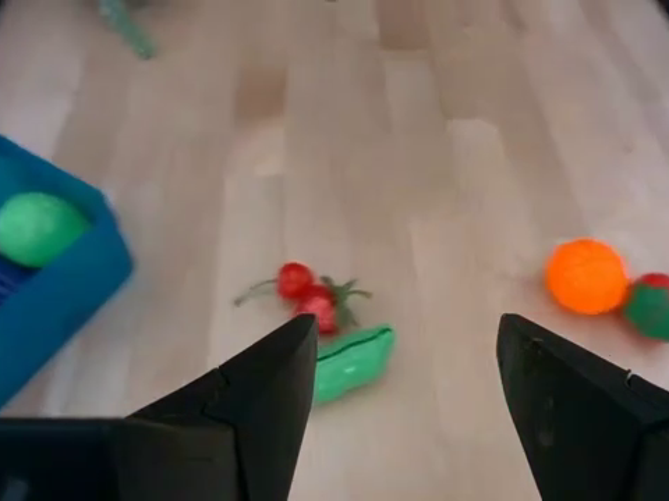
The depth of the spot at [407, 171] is 36.1 centimeters.
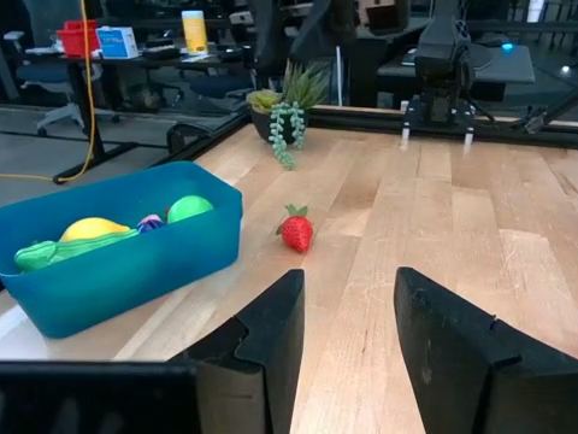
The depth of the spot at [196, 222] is 32.0 centimeters.
